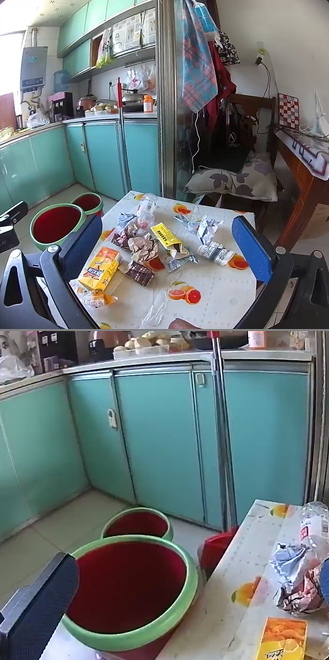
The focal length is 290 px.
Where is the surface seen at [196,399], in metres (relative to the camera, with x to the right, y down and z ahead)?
(0.114, -0.349, 1.006)

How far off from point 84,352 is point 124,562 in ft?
6.12

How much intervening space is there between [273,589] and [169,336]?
118.8 centimetres

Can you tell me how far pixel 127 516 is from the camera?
108.0 cm

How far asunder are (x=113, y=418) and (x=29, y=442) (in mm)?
504

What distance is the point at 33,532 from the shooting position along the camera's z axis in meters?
1.49

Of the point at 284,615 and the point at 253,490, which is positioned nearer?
the point at 284,615

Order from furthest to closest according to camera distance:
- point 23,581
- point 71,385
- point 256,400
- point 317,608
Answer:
point 71,385, point 23,581, point 256,400, point 317,608

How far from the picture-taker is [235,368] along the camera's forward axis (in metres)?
0.85

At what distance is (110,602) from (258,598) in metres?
0.33

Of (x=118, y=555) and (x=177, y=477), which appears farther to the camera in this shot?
(x=177, y=477)

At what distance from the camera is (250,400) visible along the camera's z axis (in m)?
0.87

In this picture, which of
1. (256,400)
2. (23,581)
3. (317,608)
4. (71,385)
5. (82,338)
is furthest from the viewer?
(82,338)

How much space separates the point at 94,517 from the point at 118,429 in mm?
510

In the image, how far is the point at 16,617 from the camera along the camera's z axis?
7.8cm

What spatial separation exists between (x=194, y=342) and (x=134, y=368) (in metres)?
0.28

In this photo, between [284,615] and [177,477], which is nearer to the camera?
[284,615]

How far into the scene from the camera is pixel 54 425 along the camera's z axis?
1510 mm

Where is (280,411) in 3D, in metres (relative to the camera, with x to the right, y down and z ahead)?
(0.362, -0.261, 0.828)

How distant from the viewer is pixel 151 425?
1216 millimetres

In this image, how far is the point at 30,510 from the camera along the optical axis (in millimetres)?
1528

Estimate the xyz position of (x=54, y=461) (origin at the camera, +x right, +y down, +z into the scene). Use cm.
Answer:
(-63.9, -18.1, 157.6)

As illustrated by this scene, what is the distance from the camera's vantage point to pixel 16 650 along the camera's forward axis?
0.07 metres
